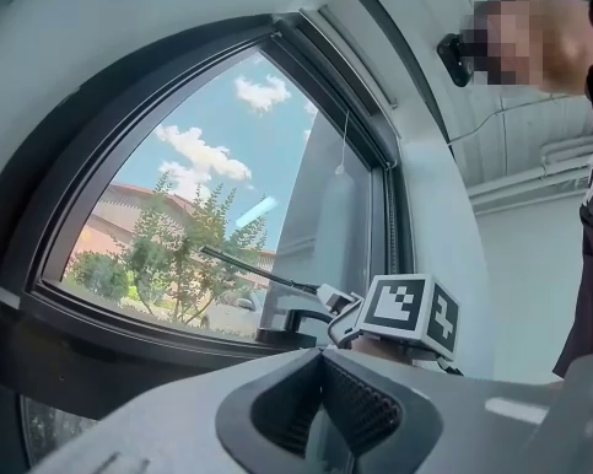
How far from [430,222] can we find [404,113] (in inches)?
32.59

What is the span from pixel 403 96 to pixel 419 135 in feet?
1.613

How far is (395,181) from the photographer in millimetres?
718

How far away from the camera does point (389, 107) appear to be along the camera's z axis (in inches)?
40.28

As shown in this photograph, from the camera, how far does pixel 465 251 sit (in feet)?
1.403

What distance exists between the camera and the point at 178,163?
0.322m

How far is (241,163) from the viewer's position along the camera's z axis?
417 millimetres

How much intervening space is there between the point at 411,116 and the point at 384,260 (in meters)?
0.944

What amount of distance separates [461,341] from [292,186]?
2.078 ft

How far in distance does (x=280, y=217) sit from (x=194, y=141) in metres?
0.259

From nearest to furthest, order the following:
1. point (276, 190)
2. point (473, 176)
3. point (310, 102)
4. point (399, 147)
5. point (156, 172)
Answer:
point (156, 172)
point (276, 190)
point (310, 102)
point (399, 147)
point (473, 176)

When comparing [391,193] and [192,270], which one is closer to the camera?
[192,270]

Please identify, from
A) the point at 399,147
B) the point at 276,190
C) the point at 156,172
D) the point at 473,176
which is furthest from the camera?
the point at 473,176

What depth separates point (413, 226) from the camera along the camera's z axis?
60.0 centimetres

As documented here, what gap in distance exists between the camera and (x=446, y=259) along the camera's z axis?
1.529 ft

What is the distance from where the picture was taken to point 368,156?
0.730 metres

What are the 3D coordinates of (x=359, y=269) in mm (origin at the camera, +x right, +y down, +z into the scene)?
(218, 112, 613)

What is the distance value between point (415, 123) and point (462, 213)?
2.162 feet

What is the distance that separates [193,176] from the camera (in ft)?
1.126

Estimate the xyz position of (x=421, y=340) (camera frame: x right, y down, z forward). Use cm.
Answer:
(9.6, 7.9, 11.0)

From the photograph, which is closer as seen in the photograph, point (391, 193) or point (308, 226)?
point (308, 226)

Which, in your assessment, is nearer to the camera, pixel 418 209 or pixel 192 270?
pixel 192 270

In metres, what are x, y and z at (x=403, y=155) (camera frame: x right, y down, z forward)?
(0.512, -0.417, 0.801)
